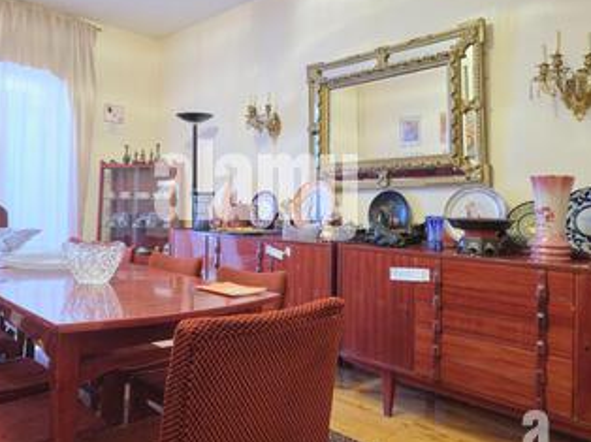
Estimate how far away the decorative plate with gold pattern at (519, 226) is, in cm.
237.5
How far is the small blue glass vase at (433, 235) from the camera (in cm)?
241.4
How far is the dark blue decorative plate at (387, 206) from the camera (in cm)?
294.3
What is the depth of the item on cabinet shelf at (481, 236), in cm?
214.6
